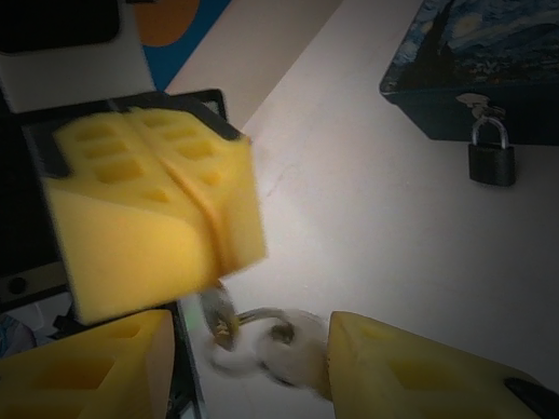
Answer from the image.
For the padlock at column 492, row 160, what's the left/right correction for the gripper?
Right by 6.9 inches.
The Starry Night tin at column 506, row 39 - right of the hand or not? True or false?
True.
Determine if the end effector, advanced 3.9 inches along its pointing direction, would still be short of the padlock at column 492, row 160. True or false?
True.
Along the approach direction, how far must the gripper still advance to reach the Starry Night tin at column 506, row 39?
8.9 inches.
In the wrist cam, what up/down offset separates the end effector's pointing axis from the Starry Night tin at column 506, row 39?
Up by 1.2 inches.
